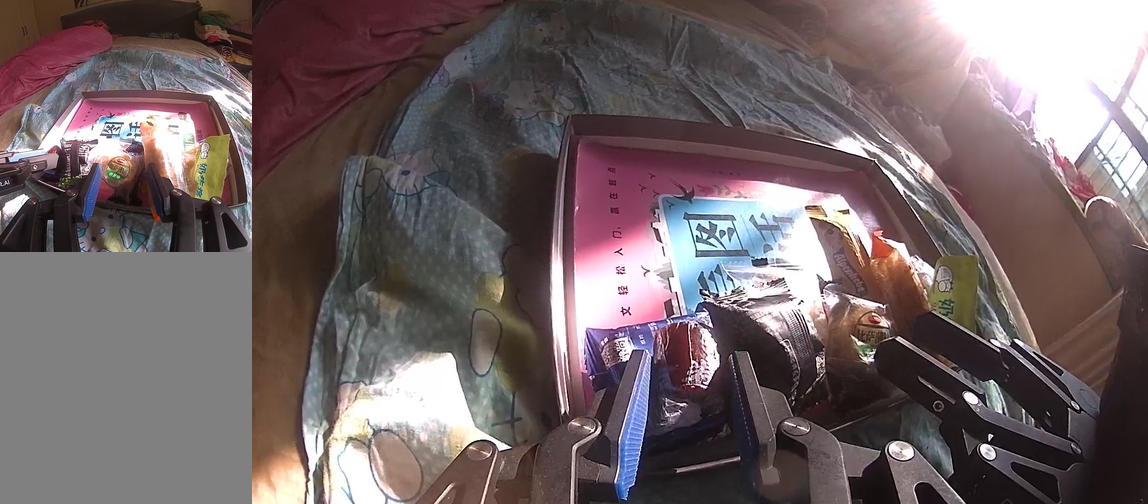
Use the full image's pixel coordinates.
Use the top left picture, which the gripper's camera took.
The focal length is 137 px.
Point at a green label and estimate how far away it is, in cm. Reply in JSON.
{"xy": [119, 171], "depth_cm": 13.7}
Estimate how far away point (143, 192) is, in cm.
14.0
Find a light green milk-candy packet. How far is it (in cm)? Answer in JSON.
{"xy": [211, 167], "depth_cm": 11.3}
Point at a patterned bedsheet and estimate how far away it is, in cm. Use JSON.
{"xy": [149, 69], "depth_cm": 46.9}
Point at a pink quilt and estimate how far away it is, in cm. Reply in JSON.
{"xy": [49, 60], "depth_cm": 52.3}
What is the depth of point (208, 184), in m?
0.11
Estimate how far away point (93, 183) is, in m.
0.09
